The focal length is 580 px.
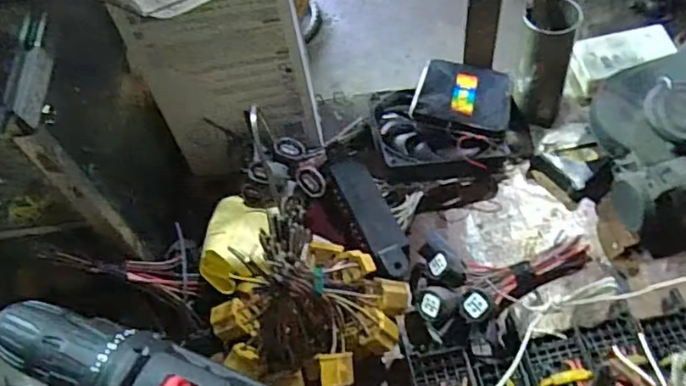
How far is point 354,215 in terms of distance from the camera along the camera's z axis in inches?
20.51

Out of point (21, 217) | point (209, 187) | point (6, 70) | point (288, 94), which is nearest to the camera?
point (6, 70)

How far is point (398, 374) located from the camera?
1.566ft

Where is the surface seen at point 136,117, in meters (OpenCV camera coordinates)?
(-0.175, -0.064, 0.509)

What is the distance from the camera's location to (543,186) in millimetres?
564

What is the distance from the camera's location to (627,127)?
0.52 m

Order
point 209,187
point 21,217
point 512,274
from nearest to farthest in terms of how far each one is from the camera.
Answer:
point 21,217
point 512,274
point 209,187

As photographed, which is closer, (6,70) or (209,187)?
(6,70)

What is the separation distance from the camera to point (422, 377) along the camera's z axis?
0.43 meters

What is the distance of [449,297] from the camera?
43.5cm

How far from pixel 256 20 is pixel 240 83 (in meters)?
0.07

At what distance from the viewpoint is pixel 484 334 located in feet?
1.45

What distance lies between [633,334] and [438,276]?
15.8 cm

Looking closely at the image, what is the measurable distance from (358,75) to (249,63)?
1348 mm

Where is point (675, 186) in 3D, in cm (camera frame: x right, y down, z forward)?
(27.6, -0.5, 47.0)

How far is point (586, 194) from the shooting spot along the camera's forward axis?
21.73 inches

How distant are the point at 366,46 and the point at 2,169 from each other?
1.60m

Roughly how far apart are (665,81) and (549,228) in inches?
6.43

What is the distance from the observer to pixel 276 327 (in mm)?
459

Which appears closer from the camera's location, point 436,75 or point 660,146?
point 660,146

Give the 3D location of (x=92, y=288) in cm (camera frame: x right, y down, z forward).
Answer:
(-22.5, 8.6, 53.5)

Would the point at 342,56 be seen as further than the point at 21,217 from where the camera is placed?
Yes

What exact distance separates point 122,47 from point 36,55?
5.29 inches
